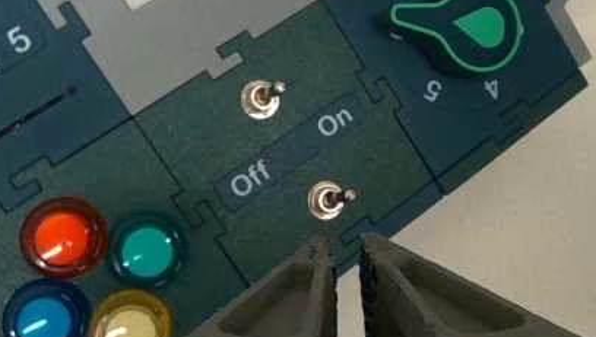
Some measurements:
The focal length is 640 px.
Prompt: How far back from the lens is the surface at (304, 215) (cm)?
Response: About 28.8 centimetres.

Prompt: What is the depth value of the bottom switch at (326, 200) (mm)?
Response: About 290 millimetres.

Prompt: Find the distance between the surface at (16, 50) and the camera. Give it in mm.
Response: About 256 millimetres.

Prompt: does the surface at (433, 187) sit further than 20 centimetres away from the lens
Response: Yes.

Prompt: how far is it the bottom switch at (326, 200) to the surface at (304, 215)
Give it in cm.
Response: About 1.2 centimetres.

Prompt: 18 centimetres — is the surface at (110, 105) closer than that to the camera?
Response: No.

